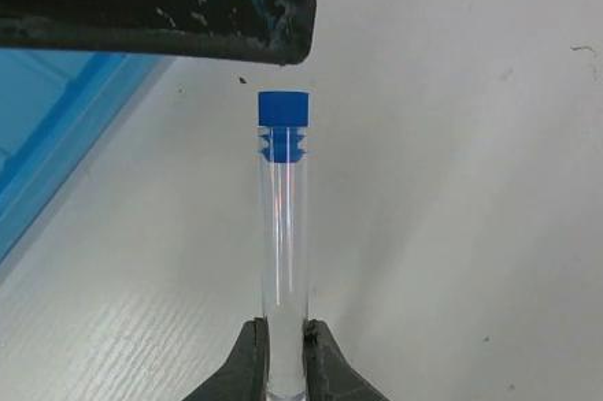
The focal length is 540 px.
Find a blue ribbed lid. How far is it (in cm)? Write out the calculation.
Position in the image: (282, 108)
Edges: (259, 109), (307, 109)
Span in the image = 307 - 259 = 48 px
Real span: about 1.2 cm
Depth = focal length * real span / span in the image = 540 * 1.2 / 48 = 13.5 cm
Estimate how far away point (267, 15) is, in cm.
8.8
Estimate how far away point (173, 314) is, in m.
0.217
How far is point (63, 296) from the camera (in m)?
0.219
